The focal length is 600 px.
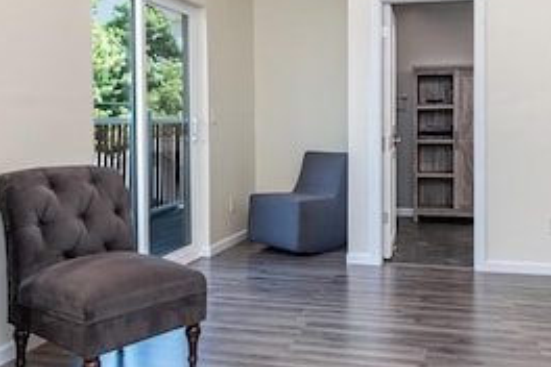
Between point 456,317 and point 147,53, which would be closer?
point 456,317

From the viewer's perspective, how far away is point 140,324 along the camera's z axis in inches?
104

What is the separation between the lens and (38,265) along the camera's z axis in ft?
9.23

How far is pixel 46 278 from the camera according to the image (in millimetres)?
2666

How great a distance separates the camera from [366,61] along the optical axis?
4.59 meters

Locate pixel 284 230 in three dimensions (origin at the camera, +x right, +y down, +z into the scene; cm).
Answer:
(10, 37, 508)

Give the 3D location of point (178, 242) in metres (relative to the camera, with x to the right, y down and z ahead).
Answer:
(-0.75, 0.45, 4.93)

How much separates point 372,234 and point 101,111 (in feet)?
7.36

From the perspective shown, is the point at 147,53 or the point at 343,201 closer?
the point at 147,53

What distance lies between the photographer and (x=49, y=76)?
3218 millimetres

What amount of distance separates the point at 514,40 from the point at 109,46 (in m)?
2.86

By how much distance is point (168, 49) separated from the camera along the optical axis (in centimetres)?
460

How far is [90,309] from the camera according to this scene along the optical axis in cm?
249

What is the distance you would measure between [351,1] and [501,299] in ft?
8.00

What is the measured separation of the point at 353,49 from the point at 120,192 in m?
2.25

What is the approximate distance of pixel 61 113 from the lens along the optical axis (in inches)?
131

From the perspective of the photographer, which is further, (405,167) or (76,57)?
(405,167)

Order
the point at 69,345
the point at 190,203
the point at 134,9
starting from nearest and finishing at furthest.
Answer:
the point at 69,345 < the point at 134,9 < the point at 190,203

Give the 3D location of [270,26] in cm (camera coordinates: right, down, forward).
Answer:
(-4, -156, 578)

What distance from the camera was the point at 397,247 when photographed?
545cm

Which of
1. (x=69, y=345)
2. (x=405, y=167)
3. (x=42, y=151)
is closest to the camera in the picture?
(x=69, y=345)

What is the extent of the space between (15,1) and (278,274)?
2591 mm

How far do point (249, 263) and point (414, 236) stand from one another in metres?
1.89
